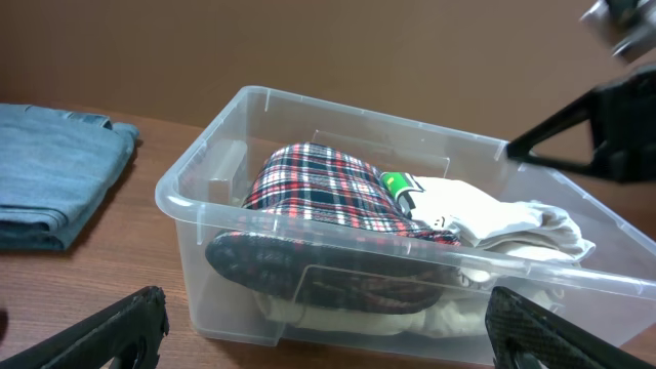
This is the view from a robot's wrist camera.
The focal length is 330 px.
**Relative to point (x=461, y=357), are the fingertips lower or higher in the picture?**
higher

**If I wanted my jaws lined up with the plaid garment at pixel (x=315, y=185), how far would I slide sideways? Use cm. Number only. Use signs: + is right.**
-1.4

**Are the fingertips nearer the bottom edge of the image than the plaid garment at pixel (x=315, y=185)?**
yes

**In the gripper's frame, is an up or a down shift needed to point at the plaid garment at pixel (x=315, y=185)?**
down

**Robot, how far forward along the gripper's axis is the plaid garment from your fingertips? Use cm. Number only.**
21.3

